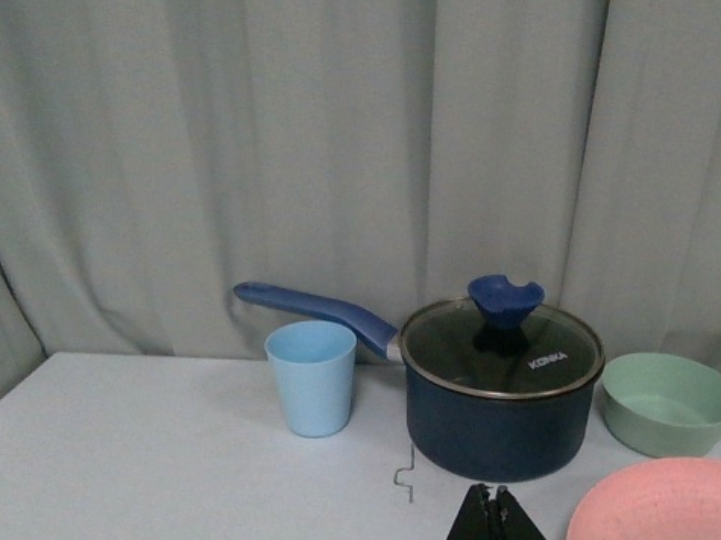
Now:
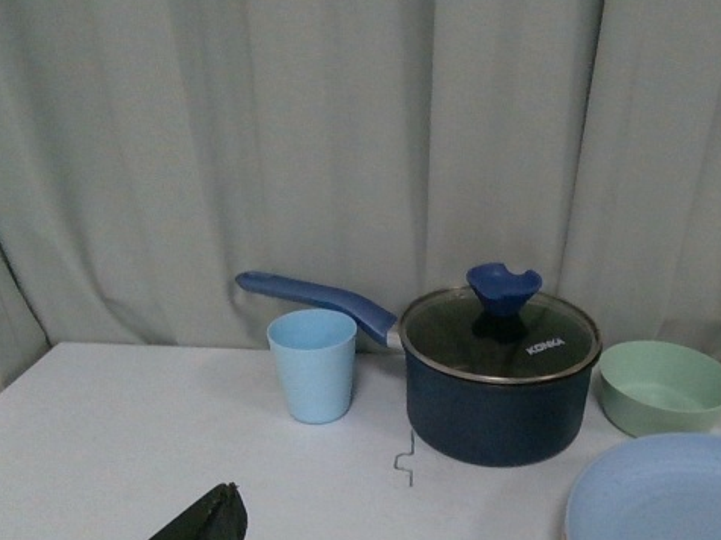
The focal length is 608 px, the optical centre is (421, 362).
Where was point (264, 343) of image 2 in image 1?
[262, 354]
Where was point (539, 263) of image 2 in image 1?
[541, 273]
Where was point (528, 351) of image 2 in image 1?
[531, 365]
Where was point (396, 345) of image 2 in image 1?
[397, 357]
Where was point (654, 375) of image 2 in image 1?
[657, 388]
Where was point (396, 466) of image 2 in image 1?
[396, 481]
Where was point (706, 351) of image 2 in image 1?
[710, 363]
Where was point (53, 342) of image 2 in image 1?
[49, 352]
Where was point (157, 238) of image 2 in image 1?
[154, 249]
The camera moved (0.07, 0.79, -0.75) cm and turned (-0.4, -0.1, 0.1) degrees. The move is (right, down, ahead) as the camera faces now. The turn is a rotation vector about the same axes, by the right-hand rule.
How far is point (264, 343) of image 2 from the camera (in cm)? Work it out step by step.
Same point in image 1: (262, 354)
Lens distortion: small
Corrected for the turn = (262, 354) rotated by (0.4, 0.1, -0.1) degrees = (263, 350)
Shift in y = 350 - 343 = 7 px, too small to triangulate
Depth ~ 64.5 cm
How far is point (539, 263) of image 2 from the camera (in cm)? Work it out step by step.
Same point in image 1: (541, 273)
Lens distortion: small
Corrected for the turn = (541, 273) rotated by (0.4, 0.1, -0.1) degrees = (542, 268)
Shift in y = 268 - 263 = 5 px, too small to triangulate
Depth ~ 57.4 cm
